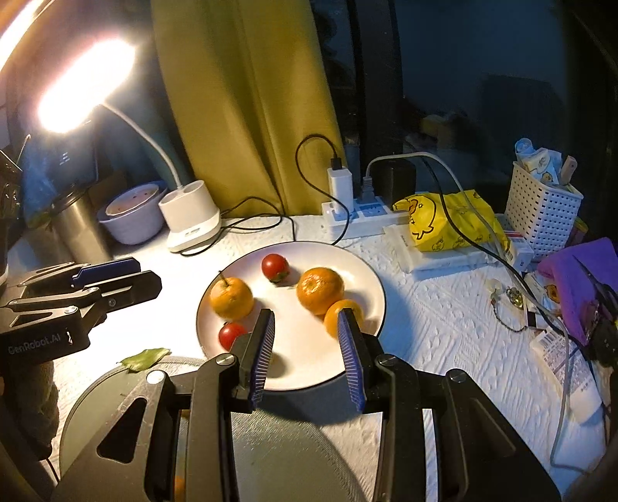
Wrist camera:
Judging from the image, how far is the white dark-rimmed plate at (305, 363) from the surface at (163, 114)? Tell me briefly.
They're about 16.4 in apart.
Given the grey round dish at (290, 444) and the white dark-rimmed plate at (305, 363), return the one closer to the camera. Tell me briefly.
The grey round dish is in front.
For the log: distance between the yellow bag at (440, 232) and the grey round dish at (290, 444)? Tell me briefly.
It comes to 9.6 in.
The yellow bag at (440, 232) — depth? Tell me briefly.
Somewhere near 8.9 in.
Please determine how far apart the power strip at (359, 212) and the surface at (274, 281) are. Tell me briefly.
It's about 6.2 in.
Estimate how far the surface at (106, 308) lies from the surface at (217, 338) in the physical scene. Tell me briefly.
About 4.7 in apart.
